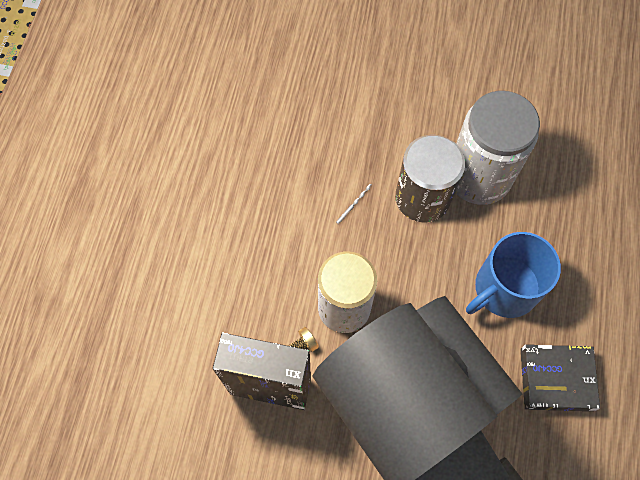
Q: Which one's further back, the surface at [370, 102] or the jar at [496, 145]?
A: That would be the surface at [370, 102].
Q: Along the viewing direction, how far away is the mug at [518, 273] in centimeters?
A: Somewhere near 94.0 centimetres.
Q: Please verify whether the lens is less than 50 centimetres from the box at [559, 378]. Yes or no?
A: No.
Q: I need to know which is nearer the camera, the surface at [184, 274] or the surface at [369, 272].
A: Should be the surface at [369, 272].
